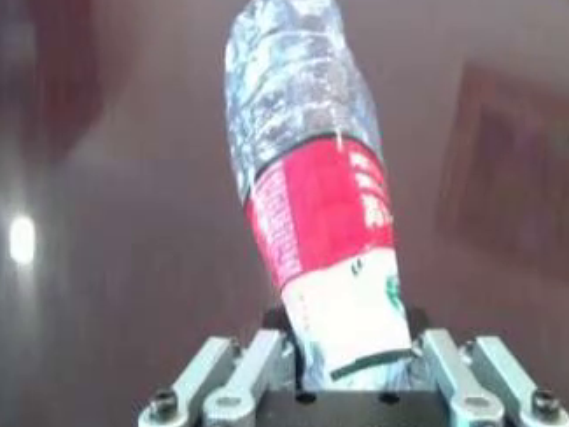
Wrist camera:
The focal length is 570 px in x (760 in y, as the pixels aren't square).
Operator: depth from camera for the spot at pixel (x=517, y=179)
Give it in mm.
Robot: Close to 339 mm.
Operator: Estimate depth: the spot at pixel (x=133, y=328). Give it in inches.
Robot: It's roughly 10.0 in from the lens.
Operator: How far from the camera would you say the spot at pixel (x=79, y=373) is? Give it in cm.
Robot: Close to 23.9 cm.
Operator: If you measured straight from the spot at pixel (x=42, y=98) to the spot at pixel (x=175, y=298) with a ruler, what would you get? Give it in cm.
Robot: It comes to 15.4 cm.
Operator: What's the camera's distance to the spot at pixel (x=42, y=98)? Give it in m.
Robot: 0.351 m.
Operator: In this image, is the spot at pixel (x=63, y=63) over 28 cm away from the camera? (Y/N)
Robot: Y.
